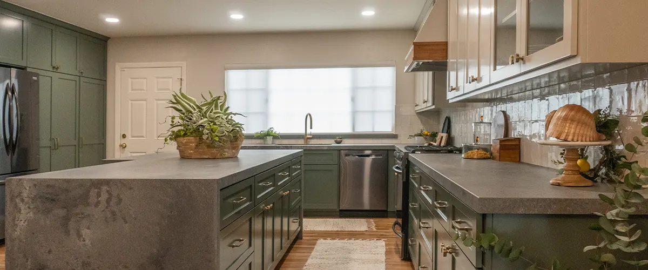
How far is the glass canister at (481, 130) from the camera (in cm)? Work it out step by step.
Opposite edges: (482, 120), (482, 143)
True size ≈ 18.3 cm
Size in the image = 143 − 120 = 23 px
Focal length ≈ 440 px
Distance from the camera = focal length × true size ÷ size in the image = 440 × 18.3 ÷ 23 = 350.1 cm
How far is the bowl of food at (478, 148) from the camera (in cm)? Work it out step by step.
Opposite edges: (461, 150), (491, 151)
True size ≈ 19.3 cm
Size in the image = √((491 − 461)² + (151 − 150)²) = 30 px
Distance from the camera = focal length × true size ÷ size in the image = 440 × 19.3 ÷ 30 = 283.1 cm
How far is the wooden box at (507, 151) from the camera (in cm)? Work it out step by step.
Opposite edges: (491, 149), (520, 149)
True size ≈ 17.0 cm
Size in the image = 520 − 491 = 29 px
Distance from the camera = focal length × true size ÷ size in the image = 440 × 17.0 ÷ 29 = 257.9 cm
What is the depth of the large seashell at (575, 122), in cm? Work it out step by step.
Opposite edges: (546, 134), (602, 134)
True size ≈ 19.1 cm
Size in the image = 602 − 546 = 56 px
Distance from the camera = focal length × true size ÷ size in the image = 440 × 19.1 ÷ 56 = 150.1 cm
